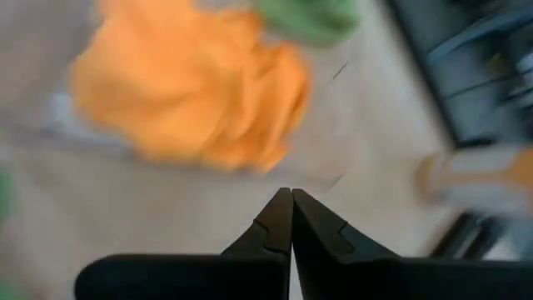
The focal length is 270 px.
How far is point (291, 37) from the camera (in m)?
0.343
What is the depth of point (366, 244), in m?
0.063
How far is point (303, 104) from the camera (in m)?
0.263
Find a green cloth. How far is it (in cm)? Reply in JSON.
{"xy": [317, 22], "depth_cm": 34.5}
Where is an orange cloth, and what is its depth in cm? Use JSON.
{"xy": [181, 83], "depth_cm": 20.5}
